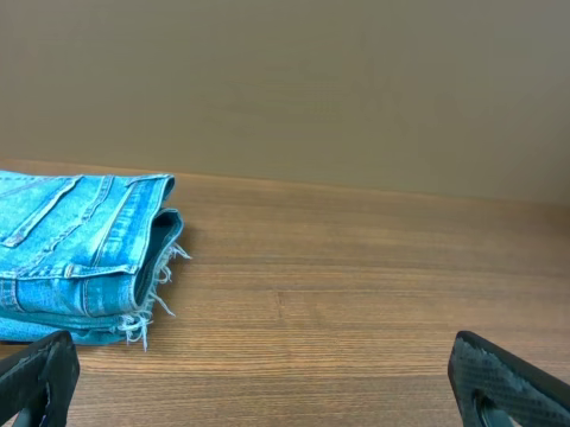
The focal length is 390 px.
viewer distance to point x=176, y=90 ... 53.7 centimetres
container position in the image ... not visible
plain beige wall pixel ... x=301, y=82
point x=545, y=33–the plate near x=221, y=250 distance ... no plate visible
